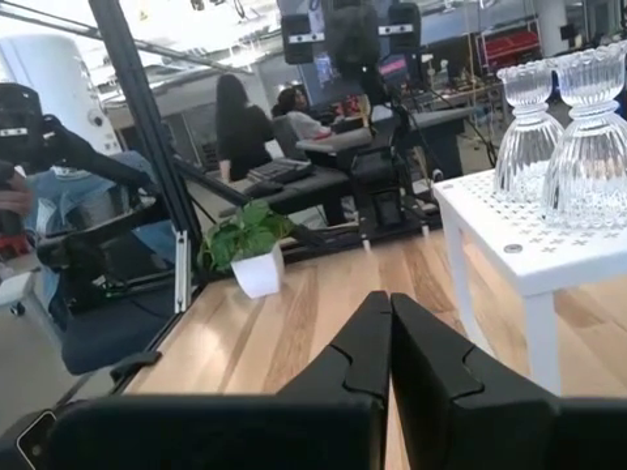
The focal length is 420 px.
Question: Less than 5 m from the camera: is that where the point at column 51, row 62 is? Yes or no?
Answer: Yes

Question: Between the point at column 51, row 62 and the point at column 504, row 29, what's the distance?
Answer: 4.241 m

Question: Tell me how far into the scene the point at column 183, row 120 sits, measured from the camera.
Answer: 4.395 m

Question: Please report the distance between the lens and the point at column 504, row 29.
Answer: 4.297 m

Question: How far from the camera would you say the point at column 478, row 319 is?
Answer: 0.448 m

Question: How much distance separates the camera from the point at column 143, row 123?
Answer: 0.735 m

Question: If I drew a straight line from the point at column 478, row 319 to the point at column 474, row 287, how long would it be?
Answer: 0.073 m

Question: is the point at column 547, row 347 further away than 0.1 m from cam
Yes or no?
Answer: Yes

